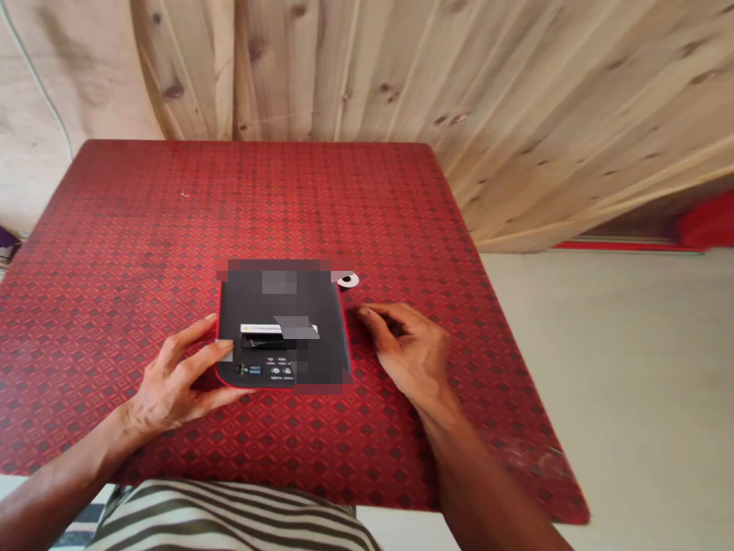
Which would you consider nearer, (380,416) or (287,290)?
(287,290)

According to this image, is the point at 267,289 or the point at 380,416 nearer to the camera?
the point at 267,289

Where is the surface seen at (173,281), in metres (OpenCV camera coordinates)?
(-0.250, 0.013, 0.279)

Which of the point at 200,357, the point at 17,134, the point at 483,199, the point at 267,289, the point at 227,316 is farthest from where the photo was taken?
the point at 483,199

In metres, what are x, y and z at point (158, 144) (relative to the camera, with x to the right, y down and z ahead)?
(-0.375, -0.358, 0.369)

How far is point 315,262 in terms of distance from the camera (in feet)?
0.863

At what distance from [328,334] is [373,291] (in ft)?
0.593

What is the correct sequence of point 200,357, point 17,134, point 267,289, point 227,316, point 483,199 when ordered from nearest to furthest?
point 200,357 < point 227,316 < point 267,289 < point 17,134 < point 483,199

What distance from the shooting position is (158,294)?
26.1 centimetres

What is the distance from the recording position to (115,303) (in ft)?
0.747

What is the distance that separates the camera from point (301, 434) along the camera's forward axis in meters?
0.283

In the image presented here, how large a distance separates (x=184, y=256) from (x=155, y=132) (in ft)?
1.649

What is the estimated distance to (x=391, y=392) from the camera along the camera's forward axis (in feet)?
1.155

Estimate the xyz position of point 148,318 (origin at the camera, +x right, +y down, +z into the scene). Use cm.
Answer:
(-26.4, 8.0, 24.3)

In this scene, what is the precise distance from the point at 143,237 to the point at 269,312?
0.276 metres

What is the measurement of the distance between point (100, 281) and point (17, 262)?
15.1cm

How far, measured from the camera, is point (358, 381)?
0.338 meters

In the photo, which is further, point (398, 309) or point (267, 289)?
point (398, 309)

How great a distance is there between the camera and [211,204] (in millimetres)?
360

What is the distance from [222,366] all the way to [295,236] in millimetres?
285

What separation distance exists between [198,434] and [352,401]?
0.185 meters

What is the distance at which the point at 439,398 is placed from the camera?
0.320 meters

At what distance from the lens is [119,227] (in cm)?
27.2
